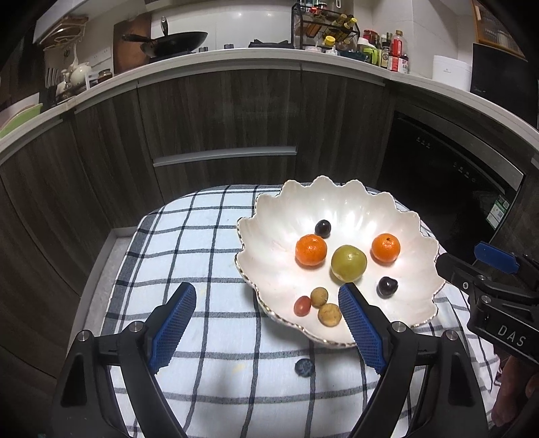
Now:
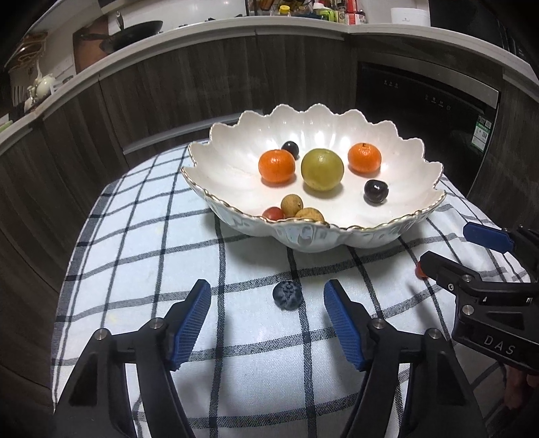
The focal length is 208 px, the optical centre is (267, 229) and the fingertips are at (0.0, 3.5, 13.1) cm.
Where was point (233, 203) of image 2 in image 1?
[271, 284]
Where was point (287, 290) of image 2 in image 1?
[306, 366]
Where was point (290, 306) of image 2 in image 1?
[306, 376]
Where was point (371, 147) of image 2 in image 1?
[394, 240]
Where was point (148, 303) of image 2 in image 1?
[195, 358]
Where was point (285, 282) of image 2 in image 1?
[305, 359]
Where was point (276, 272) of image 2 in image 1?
[299, 347]
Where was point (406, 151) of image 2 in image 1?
[421, 250]
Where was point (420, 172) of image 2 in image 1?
[428, 274]
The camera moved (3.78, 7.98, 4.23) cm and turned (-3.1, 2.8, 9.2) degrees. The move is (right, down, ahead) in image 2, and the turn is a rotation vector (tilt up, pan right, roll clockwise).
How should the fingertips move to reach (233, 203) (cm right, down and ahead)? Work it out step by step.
Same point in image 1: (271, 284)
Lens distortion: small
With the camera's turn undone = (271, 284) rotated by (3.1, -2.8, -9.2) degrees = (269, 272)
Disparity in y = 272 - 203 = 69 px
Pixels from centre = 272 - 229 = 43 px
Depth = (focal length · move down - pixels from centre · move ahead) / disparity = (208 · 7.98 - 43 · 4.23) / 69 = (1659.84 - 181.89) / 69 = 1477.95 / 69 = 21.4 cm
Right of the camera = (x - centre x) · depth / focal length = (233 - 267) · 21.4 / 208 = -3.5 cm
Down from the camera = (y - centre y) · depth / focal length = (203 - 229) · 21.4 / 208 = -2.7 cm
From the fingertips = (right, down, depth) - fingertips = (-3.5, -2.7, 21.4) - (0.0, 3.5, 13.1) = (-3.5, -6.2, 8.3) cm
Between the fingers? no
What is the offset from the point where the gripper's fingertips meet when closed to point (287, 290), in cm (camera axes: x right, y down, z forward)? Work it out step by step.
Same point in image 1: (306, 366)
Lens distortion: too large to triangulate
Depth ≈ 14.3 cm
Right of the camera ≈ 1.5 cm
Down from the camera ≈ 4.4 cm
From the fingertips = (right, down, depth) - fingertips = (1.5, 4.4, 14.3) - (0.0, 3.5, 13.1) = (1.5, 0.9, 1.2) cm
Between the fingers? maybe
